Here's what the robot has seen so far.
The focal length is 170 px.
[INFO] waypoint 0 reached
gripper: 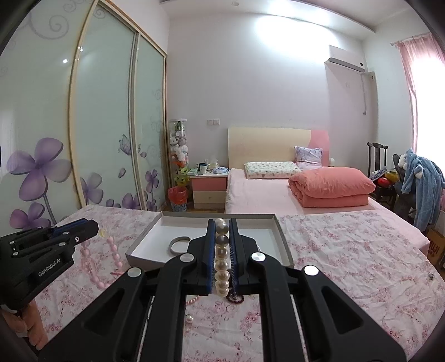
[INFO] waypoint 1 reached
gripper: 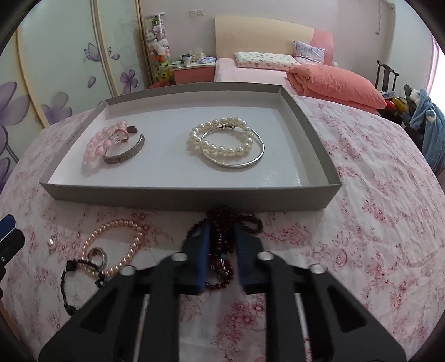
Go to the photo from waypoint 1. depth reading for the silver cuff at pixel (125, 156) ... 0.18 m
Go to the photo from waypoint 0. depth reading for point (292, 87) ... 2.08 m
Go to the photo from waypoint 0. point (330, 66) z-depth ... 1.90 m
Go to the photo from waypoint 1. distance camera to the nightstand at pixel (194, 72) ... 1.58 m
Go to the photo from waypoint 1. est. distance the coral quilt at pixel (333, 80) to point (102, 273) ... 1.28 m
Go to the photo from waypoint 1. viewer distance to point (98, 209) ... 0.14 m
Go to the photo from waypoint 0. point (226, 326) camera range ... 0.18 m
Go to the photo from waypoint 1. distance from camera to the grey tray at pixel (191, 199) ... 0.12 m
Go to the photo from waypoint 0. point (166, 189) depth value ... 2.41 m
